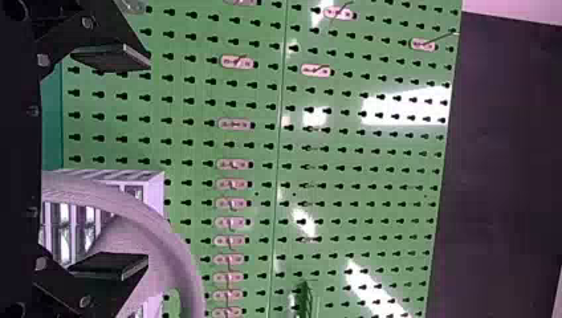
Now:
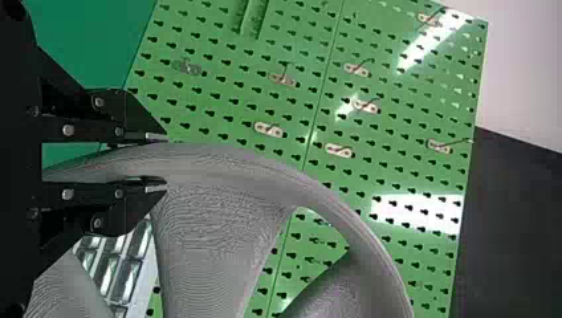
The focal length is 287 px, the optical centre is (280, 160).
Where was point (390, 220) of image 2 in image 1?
[377, 133]
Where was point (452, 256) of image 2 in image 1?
[440, 155]
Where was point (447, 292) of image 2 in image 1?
[436, 188]
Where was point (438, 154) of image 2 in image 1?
[422, 53]
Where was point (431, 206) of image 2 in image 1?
[418, 110]
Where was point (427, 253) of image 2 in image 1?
[416, 157]
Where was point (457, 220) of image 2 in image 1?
[444, 120]
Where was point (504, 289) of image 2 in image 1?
[489, 174]
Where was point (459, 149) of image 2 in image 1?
[444, 43]
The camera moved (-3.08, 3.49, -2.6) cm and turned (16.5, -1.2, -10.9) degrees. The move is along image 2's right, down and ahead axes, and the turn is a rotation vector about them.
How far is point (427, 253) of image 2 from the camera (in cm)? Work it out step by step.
Same point in image 1: (416, 157)
Lens distortion: small
Without the rotation = (416, 157) rotated by (-16.5, 1.2, 10.9) degrees = (421, 270)
Parallax in y = 270 − 253 = 17 px
Pixels from centre = 270 − 160 = 110 px
Depth = (focal length × move down − pixels from centre × move ahead) / parallax = (287 × 3.49 − 110 × (-2.6)) / 17 = (1001.63 − (-286)) / 17 = 1287.63 / 17 = 75.7 cm
